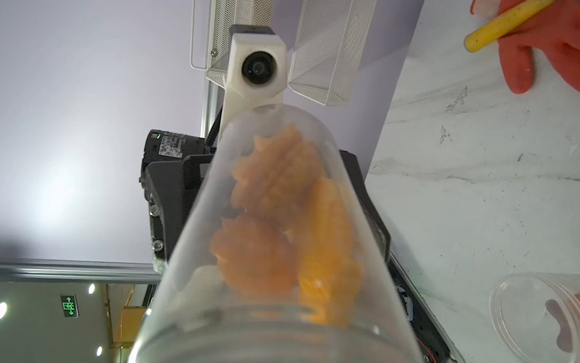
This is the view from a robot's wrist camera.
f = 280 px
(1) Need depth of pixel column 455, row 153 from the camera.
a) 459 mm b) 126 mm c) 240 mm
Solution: a
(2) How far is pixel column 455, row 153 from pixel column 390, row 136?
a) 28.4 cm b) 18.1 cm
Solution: b
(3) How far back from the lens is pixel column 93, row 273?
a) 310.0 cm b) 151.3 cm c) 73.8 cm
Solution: c
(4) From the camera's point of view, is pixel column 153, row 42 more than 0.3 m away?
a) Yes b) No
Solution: a
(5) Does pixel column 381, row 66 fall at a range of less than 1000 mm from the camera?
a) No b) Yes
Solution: b
